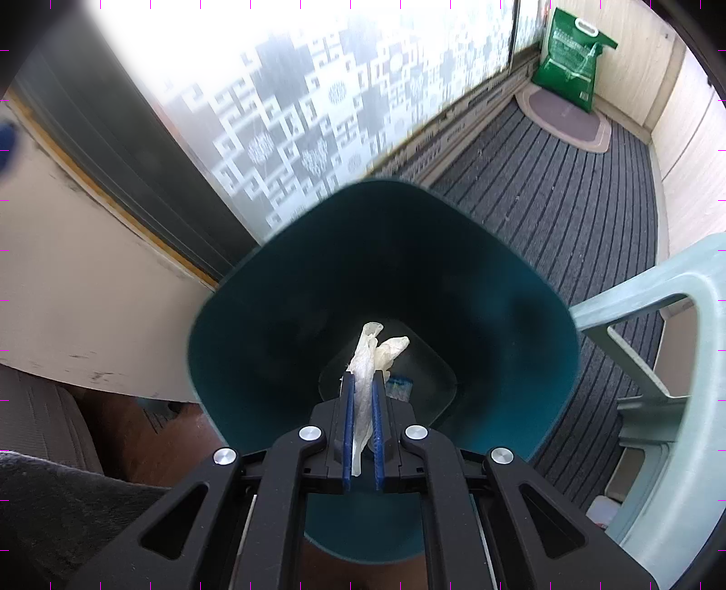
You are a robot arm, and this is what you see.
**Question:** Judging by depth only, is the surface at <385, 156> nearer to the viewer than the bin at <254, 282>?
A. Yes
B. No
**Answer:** B

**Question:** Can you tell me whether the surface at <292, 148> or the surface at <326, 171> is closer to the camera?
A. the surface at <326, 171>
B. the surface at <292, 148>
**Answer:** B

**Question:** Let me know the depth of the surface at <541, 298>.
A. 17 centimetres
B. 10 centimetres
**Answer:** A

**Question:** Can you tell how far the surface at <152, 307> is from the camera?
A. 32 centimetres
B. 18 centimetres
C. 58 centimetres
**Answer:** B

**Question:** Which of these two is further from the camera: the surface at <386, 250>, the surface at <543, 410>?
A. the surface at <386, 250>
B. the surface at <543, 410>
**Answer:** A

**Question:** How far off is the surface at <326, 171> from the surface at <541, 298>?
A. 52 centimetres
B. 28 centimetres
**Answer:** B

